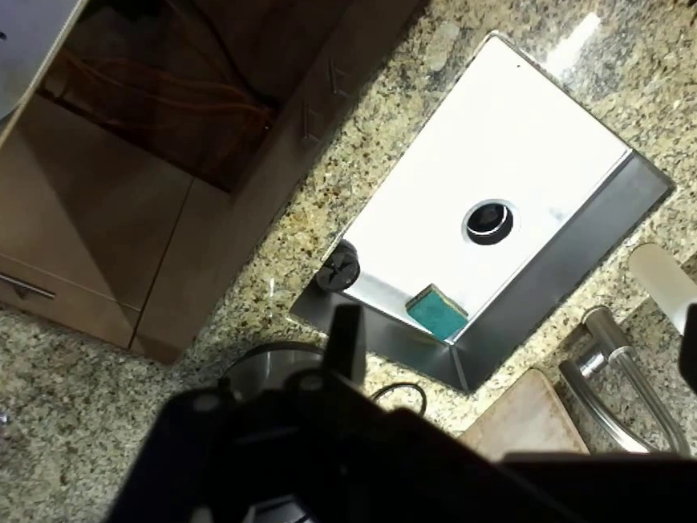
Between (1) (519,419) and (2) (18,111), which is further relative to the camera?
(1) (519,419)

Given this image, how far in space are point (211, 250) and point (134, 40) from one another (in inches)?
22.01

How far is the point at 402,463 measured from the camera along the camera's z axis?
8.5 centimetres

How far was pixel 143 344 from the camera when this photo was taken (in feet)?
3.36

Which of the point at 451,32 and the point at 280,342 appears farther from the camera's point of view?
the point at 280,342

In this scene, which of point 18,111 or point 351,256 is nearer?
point 18,111

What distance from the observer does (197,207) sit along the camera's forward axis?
1.49 meters

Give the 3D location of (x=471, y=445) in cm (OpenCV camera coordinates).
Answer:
(22.9, 34.4, 107.4)

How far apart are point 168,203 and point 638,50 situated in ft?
3.50

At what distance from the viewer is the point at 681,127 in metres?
0.79

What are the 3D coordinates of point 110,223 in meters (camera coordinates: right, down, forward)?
(-0.475, -0.076, 1.254)

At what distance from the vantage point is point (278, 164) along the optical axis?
3.598ft

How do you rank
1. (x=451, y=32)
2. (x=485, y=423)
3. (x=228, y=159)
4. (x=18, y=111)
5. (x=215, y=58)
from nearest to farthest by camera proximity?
(x=18, y=111)
(x=451, y=32)
(x=485, y=423)
(x=215, y=58)
(x=228, y=159)

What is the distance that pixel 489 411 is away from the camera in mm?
1066

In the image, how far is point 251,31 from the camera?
1.49 meters

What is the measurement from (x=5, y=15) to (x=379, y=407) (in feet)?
1.66

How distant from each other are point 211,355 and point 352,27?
656 mm

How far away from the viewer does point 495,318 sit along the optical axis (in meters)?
1.10

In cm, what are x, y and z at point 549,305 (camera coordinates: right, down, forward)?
(34.6, 7.6, 98.3)

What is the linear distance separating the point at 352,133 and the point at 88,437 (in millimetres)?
695

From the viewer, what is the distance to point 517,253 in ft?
3.54

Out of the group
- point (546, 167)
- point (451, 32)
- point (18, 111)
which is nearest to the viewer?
point (18, 111)

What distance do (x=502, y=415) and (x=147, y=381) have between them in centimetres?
60.6
